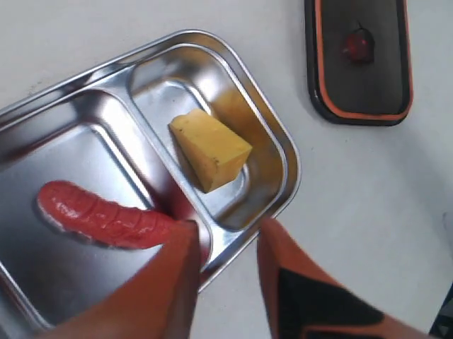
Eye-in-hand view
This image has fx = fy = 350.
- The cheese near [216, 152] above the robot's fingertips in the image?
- Yep
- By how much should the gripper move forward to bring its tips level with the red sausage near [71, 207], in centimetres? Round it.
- About 10cm
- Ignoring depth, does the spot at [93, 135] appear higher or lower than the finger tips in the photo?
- Higher
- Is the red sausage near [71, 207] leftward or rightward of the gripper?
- Left
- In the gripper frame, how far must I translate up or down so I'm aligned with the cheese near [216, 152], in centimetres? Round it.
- 2cm down
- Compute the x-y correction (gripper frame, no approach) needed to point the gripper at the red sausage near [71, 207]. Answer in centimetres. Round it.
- 10cm to the left, then 4cm down
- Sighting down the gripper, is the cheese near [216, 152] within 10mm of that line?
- Nope
